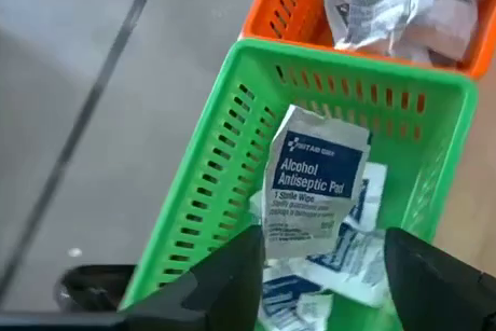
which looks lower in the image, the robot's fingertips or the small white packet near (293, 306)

The small white packet near (293, 306) is lower in the image.

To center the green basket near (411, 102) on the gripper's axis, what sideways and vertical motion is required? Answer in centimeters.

Go 4cm to the right and 4cm up.

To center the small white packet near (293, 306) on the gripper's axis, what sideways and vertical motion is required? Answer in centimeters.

Go 1cm to the left and 6cm down.

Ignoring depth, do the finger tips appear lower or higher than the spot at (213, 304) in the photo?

In the photo, the finger tips appear higher than the spot at (213, 304).

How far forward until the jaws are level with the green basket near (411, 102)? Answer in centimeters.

Approx. 6cm.

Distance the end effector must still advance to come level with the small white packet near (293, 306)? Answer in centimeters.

Approx. 4cm.

